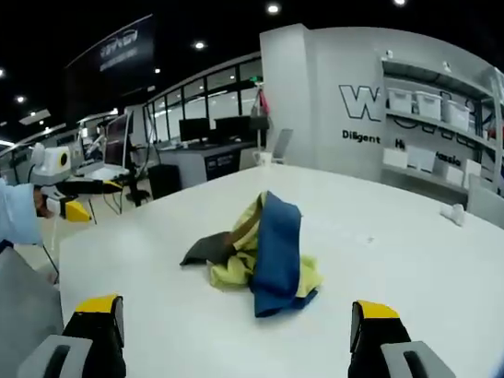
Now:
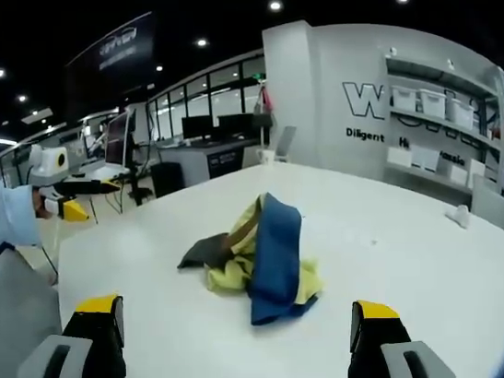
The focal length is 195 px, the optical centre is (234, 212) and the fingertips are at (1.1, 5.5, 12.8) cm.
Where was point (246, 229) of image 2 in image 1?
[248, 226]
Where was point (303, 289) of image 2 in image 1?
[304, 284]
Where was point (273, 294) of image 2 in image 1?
[275, 287]
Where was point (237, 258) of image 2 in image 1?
[239, 254]
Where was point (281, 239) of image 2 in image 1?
[282, 234]
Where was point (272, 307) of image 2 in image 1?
[274, 300]
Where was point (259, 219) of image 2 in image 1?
[260, 216]
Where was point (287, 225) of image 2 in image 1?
[288, 222]
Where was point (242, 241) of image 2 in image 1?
[244, 237]
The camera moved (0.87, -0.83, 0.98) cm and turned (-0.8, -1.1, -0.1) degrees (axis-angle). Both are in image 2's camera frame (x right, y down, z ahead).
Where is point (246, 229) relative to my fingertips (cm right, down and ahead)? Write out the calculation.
Same point in image 1: (248, 226)
Lens distortion: small
With the camera's turn undone = (248, 226) rotated by (0.8, 1.1, 0.1) degrees = (252, 223)
Parallax in x = 252 - 246 = 6 px, too small to triangulate
Depth by eye ≈ 29.4 cm
Right of the camera = (x - centre x) * depth / focal length = (246 - 234) * 29.4 / 195 = 1.8 cm
Down from the camera = (y - centre y) * depth / focal length = (229 - 212) * 29.4 / 195 = 2.6 cm
From the fingertips = (right, down, depth) - fingertips = (1.8, 2.6, 29.4) - (1.1, 5.5, 12.8) = (0.7, -2.9, 16.6) cm
Is that point where the fingertips would close? no
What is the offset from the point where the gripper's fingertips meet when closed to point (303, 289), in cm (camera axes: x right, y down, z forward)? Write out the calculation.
Same point in image 1: (304, 284)
Lens distortion: too large to triangulate
Depth by eye ≈ 26.9 cm
Right of the camera ≈ 10.5 cm
Down from the camera ≈ 11.9 cm
From the fingertips = (right, down, depth) - fingertips = (10.5, 11.9, 26.9) - (1.1, 5.5, 12.8) = (9.4, 6.4, 14.1) cm
Is that point where the fingertips would close? no
